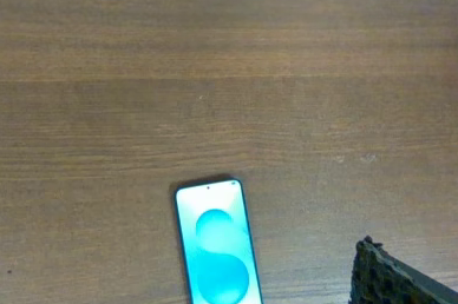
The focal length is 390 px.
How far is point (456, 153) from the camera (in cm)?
48.9
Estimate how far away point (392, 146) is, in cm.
47.3
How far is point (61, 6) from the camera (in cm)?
42.5
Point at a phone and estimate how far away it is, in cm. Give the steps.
Location: (213, 215)
Edge pixels: (186, 264), (253, 253)
Apparent size = √((253 − 186)² + (264 − 253)²) = 68 px
Real size ≈ 7.4 cm
Distance from the camera = focal length × real size / apparent size = 390 × 7.4 / 68 = 42.4 cm
